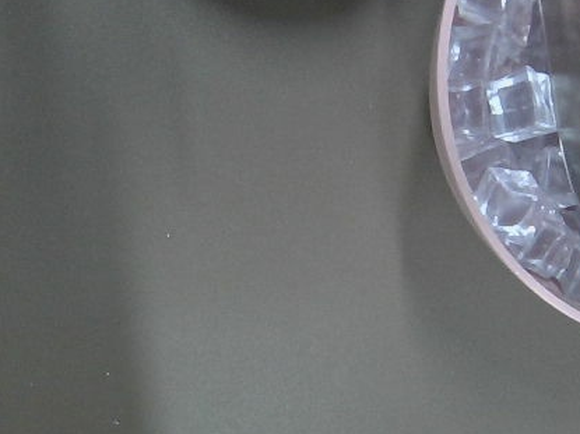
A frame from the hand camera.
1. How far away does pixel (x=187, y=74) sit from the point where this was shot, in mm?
roughly 310 mm
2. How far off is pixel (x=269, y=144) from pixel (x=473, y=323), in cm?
roughly 13.7 cm
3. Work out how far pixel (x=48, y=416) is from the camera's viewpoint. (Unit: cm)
roughly 31.4 cm
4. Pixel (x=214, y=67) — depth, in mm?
roughly 311 mm
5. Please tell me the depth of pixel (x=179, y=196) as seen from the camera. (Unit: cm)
roughly 31.3 cm
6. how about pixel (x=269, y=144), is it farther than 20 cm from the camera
yep
